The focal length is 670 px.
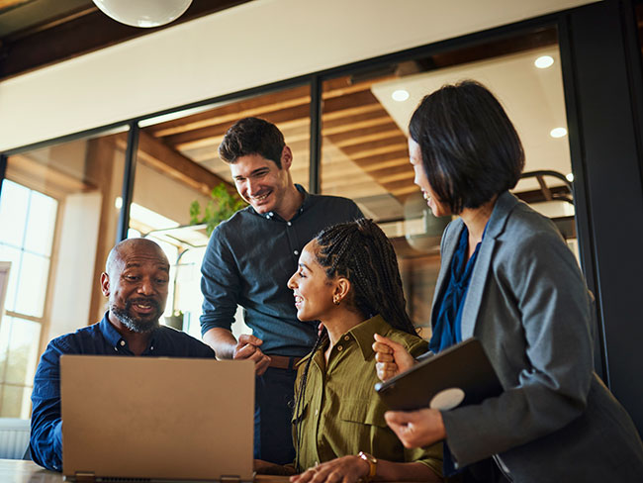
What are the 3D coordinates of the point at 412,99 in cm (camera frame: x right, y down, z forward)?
(44, -69, 326)

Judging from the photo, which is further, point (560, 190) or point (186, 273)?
point (186, 273)

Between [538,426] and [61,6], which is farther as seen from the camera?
[61,6]

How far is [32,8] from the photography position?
4.35 meters

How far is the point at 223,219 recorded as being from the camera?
12.5 feet

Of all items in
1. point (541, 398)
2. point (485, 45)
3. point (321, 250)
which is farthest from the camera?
point (485, 45)

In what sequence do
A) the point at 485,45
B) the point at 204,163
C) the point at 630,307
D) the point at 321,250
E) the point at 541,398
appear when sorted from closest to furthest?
the point at 541,398
the point at 321,250
the point at 630,307
the point at 485,45
the point at 204,163

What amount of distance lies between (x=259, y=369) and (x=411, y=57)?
203 centimetres

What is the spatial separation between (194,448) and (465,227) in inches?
28.6

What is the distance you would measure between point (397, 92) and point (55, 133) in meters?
2.43

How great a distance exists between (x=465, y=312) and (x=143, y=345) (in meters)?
1.26

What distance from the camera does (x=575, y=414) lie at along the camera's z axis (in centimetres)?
110

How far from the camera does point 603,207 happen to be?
8.70ft

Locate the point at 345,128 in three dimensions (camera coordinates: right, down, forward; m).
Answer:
(0.12, -0.58, 3.41)

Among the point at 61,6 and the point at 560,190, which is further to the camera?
the point at 61,6

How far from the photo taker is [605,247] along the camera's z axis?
8.56 ft

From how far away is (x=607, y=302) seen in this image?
2.55 metres

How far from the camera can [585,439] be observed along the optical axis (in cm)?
113

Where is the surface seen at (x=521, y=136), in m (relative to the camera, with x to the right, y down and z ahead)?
(0.87, -0.46, 2.89)

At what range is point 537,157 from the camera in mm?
2826

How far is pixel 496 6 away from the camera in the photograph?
309 centimetres

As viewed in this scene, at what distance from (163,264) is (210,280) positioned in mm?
239

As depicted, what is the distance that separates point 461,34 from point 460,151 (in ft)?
6.87
